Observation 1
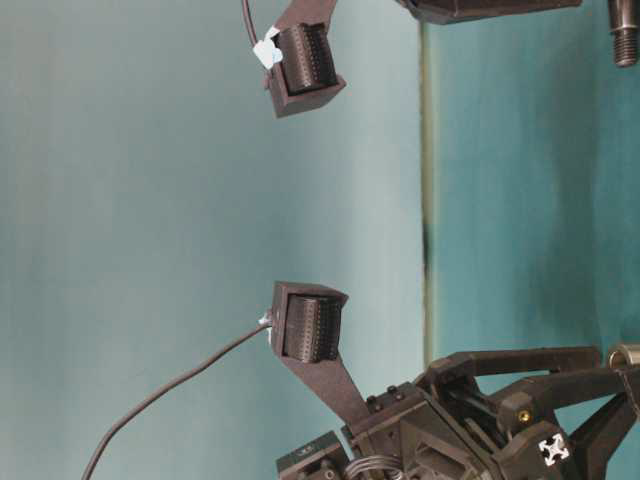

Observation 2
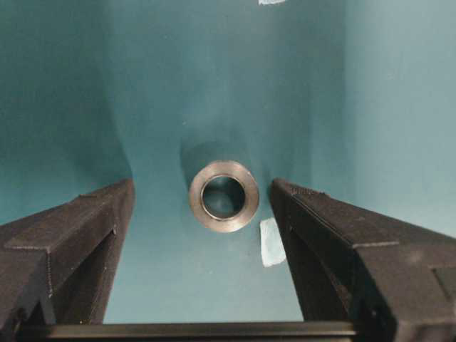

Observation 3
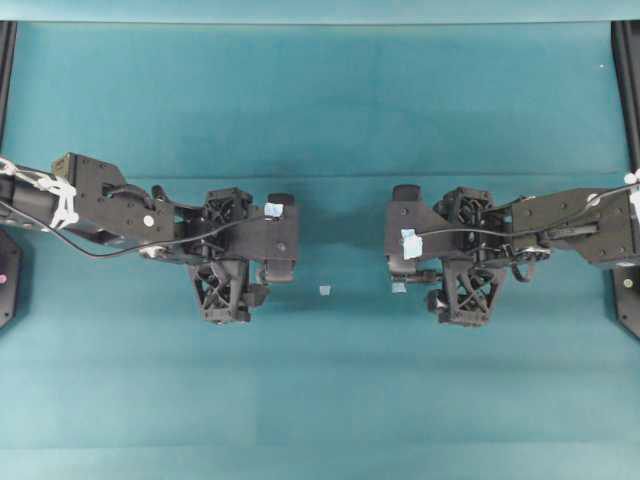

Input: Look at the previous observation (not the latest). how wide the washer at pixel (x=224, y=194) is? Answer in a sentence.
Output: Side to side, the width of the washer at pixel (x=224, y=194) is about 25 mm.
